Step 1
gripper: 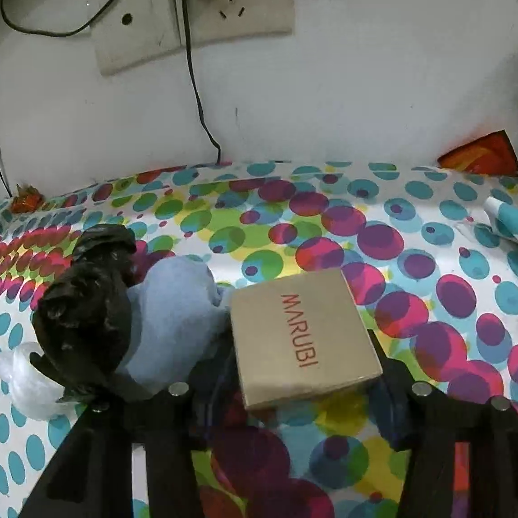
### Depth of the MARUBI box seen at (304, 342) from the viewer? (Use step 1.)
Somewhere near 8.4 cm.

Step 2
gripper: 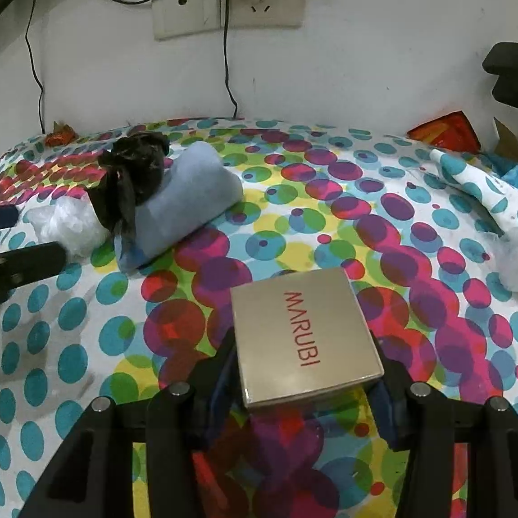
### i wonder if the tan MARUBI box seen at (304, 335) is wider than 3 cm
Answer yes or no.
Yes

